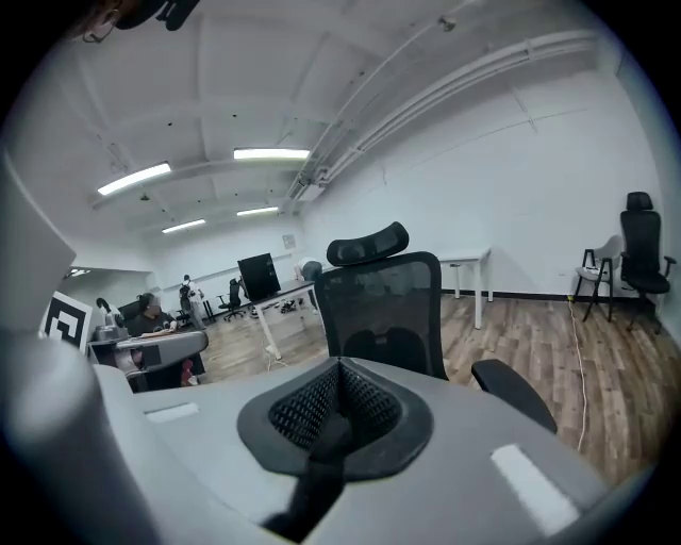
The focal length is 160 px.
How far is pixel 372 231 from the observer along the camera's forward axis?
11.741 ft

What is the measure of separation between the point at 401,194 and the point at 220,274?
5.913m

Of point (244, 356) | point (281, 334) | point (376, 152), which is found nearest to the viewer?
point (244, 356)

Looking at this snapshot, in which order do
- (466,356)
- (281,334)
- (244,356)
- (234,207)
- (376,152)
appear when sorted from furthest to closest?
1. (234,207)
2. (376,152)
3. (281,334)
4. (244,356)
5. (466,356)

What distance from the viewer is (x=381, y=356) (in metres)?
0.609

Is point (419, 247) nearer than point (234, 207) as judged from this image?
Yes

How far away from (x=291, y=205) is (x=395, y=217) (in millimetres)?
4361

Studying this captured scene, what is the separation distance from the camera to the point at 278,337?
8.099 feet

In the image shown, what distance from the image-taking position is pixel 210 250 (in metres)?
4.629

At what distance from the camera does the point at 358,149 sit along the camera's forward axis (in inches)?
103.13

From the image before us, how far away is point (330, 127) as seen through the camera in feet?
6.999

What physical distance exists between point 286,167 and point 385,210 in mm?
2630

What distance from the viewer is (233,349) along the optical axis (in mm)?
2338

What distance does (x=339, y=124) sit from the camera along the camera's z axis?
8.664 ft

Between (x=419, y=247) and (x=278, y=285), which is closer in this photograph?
(x=278, y=285)

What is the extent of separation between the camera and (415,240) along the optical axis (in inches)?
109.74

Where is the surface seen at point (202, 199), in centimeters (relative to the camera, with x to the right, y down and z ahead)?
(-416.6, -225.7, 370.9)

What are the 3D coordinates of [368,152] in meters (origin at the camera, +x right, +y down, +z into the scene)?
(0.612, -2.708, 3.062)

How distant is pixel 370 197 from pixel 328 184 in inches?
71.90

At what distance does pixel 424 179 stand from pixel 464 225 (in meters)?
1.028

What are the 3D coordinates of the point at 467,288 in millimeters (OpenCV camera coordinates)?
(2072, 238, 2243)

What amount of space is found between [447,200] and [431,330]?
247.5 centimetres
